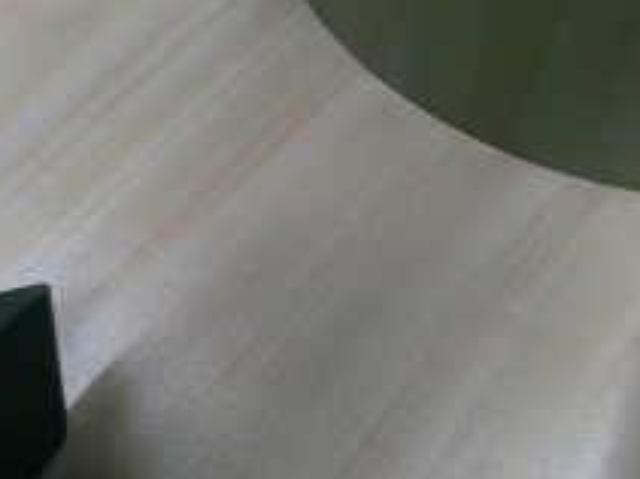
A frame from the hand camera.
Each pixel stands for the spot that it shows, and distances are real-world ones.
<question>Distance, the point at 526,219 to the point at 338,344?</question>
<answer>3.9 cm.</answer>
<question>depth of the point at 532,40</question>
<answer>9.8 cm.</answer>
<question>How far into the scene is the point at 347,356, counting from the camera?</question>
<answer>10.1 cm.</answer>
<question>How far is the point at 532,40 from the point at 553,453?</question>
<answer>6.0 cm.</answer>
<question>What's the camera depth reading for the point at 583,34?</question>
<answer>9.3 cm.</answer>
